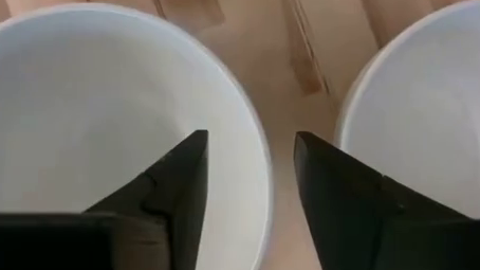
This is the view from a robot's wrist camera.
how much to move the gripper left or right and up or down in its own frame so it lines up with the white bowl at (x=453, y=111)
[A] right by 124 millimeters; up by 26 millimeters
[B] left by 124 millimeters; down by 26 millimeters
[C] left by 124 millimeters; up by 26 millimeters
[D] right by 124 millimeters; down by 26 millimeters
D
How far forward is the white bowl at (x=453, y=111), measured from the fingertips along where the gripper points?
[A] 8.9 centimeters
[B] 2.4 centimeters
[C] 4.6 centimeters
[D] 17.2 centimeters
A
